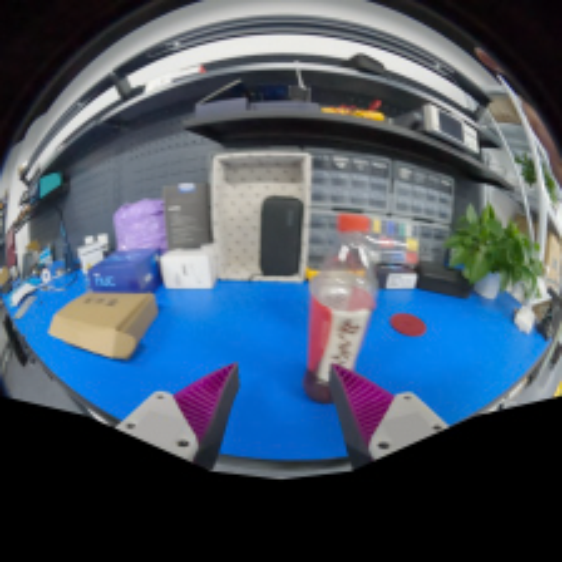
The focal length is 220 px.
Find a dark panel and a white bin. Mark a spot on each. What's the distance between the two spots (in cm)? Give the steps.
Dark panel: pixel (264, 217), depth ≈ 54.4 cm
White bin: pixel (184, 264), depth ≈ 53.8 cm
Difference in the image plane ≈ 24.5 cm
Depth difference = 54.4 - 53.8 = 0.6 cm
Straight-line distance = √(difference in the image plane² + depth difference²) = √(24.5² + 0.6²) = 24.5 cm
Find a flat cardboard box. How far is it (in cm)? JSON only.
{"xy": [104, 322], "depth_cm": 28.0}
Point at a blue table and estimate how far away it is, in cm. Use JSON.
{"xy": [227, 339], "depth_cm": 37.6}
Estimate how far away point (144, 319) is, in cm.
36.8
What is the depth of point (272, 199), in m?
0.53
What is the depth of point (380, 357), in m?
0.33
